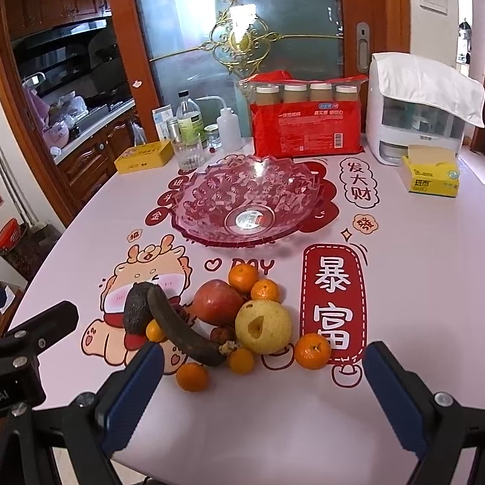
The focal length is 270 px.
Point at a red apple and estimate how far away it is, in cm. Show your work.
Pixel: (218, 304)
Edge pixels: (207, 323), (227, 283)
Span in the image = sqrt((227 - 207)^2 + (323 - 283)^2) = 45 px
Physical span ≈ 5.7 cm
Depth = focal length * physical span / span in the image = 270 * 5.7 / 45 = 34.2 cm
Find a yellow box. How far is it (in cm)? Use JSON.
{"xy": [423, 176], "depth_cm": 48.5}
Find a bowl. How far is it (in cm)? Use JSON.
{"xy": [247, 200], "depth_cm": 54.6}
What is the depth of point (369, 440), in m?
0.246
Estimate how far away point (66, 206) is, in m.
1.145
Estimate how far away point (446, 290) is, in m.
0.359
